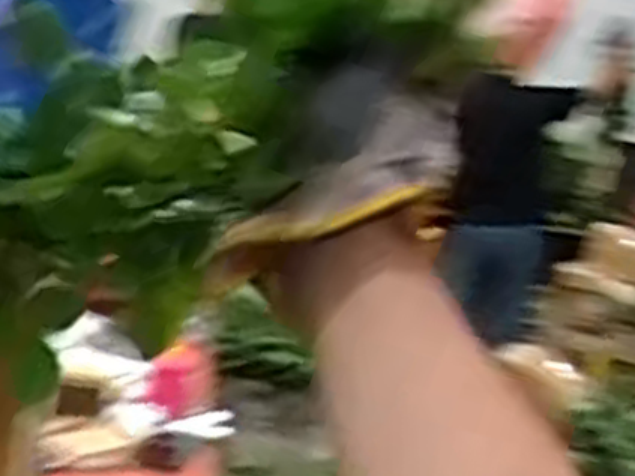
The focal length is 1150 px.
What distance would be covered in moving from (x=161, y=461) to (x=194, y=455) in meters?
0.077

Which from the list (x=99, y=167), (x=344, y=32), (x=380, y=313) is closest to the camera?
(x=380, y=313)

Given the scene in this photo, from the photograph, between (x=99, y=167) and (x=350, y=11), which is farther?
(x=99, y=167)

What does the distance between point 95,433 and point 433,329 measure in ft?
4.085

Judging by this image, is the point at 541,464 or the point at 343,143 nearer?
the point at 541,464

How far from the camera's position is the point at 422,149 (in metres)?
0.584

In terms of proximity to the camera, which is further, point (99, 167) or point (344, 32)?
point (99, 167)

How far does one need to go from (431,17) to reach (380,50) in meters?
0.035

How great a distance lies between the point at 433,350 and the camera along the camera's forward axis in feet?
1.754

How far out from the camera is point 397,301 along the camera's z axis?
538mm

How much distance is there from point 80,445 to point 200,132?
1.117 metres

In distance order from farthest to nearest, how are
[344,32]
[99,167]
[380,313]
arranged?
[99,167] > [344,32] > [380,313]

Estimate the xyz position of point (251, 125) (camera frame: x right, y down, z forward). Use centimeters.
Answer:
(-3.9, -6.6, 67.4)

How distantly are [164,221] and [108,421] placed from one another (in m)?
1.092

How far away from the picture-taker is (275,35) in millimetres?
618

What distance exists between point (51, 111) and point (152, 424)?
111.0cm

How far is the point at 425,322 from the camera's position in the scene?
536mm

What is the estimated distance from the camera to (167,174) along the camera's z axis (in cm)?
66.4

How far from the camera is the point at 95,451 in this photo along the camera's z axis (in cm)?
168.2

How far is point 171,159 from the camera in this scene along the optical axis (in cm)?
66.8

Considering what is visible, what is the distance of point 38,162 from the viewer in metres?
0.698

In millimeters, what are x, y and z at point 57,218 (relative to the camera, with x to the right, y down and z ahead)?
(-146, -11, 639)

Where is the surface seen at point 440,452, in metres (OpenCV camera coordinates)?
(0.059, 0.104, 0.563)
